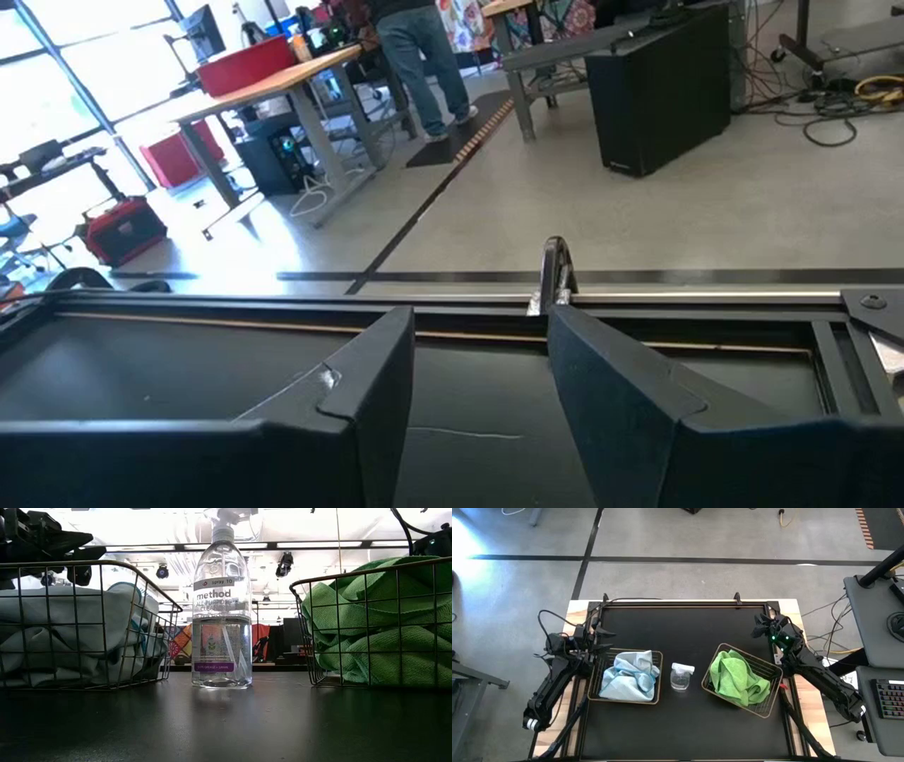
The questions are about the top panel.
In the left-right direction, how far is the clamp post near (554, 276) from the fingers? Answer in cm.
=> 6cm to the right
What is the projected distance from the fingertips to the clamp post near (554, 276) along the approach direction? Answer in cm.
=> 18cm
